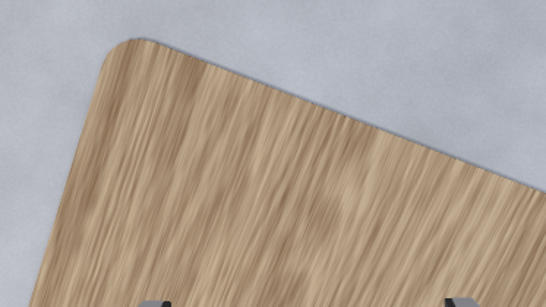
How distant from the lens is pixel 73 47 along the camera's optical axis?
22.8cm

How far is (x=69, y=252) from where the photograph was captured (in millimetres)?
247

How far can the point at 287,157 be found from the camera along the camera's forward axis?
0.23 m

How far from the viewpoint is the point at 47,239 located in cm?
24.7

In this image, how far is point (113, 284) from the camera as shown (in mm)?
249

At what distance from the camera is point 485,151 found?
229 mm

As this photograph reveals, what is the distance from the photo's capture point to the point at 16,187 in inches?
9.53

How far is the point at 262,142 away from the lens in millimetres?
232

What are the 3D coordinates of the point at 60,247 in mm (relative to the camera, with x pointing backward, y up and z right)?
(-247, -34, -76)

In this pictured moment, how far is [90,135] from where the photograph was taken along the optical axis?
235 millimetres
